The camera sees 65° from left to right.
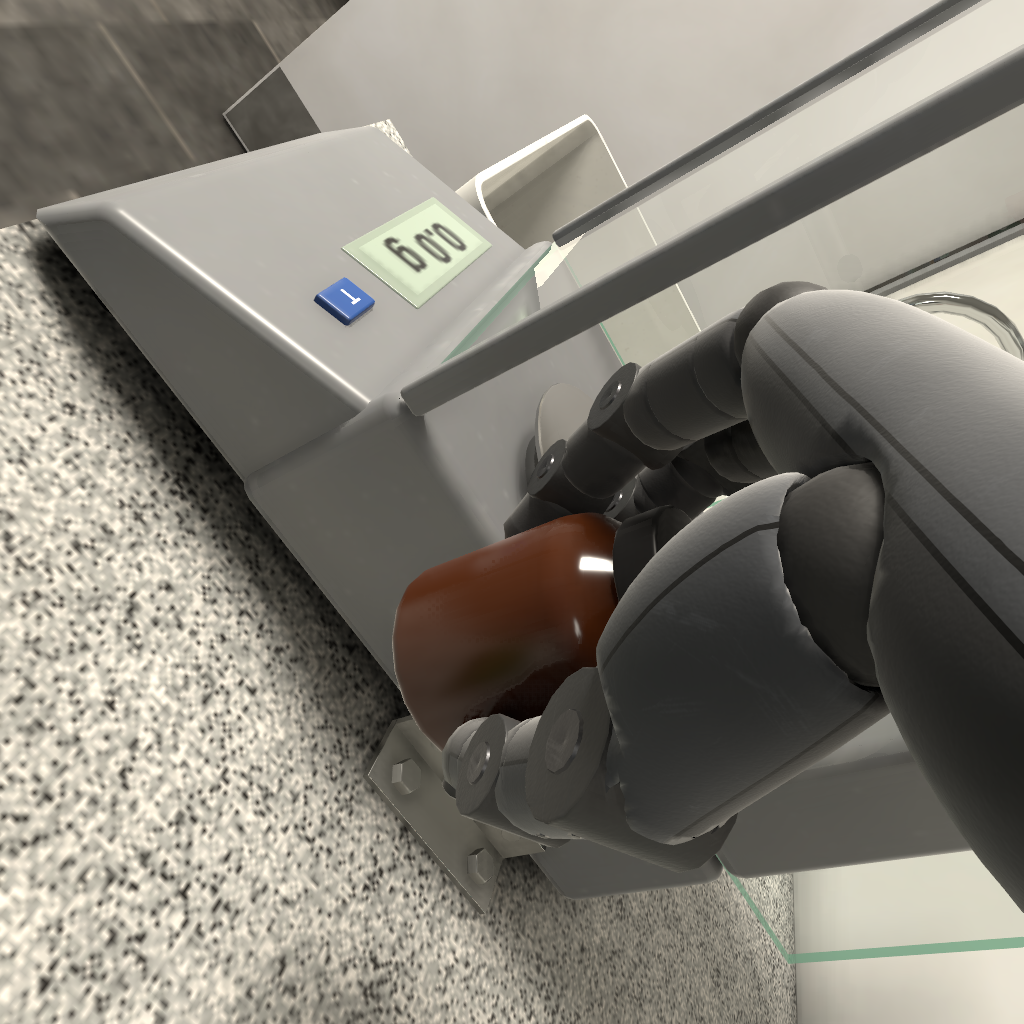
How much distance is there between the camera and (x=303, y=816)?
26.0 cm

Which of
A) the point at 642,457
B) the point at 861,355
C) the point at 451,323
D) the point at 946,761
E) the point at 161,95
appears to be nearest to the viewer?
the point at 946,761

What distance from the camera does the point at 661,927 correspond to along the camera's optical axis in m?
0.43

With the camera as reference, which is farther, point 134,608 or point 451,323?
point 451,323

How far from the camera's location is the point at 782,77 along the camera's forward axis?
4.964 ft

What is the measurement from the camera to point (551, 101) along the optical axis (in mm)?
1640

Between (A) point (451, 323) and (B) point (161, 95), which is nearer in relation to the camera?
(A) point (451, 323)

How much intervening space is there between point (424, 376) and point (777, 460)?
139 millimetres

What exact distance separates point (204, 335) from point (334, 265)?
0.06 metres

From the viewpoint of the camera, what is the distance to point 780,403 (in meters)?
0.10

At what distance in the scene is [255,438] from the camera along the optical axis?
261 mm

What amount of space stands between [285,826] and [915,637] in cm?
23.0

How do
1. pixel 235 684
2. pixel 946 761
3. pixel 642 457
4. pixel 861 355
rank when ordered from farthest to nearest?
pixel 235 684, pixel 642 457, pixel 861 355, pixel 946 761

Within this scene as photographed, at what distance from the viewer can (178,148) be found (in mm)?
1684

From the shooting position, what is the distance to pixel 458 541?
10.07 inches

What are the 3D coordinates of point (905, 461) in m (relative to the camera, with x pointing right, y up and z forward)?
(0.039, 0.005, 0.078)

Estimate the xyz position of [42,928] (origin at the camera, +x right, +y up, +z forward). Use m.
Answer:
(-0.110, -0.098, 0.187)

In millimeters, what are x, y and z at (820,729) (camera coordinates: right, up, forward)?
(34, -24, 87)

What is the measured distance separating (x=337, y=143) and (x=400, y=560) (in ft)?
0.67

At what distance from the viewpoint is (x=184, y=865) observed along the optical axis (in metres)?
0.22

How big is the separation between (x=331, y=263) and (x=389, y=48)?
1652 millimetres

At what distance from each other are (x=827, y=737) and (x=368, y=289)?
24.3 cm
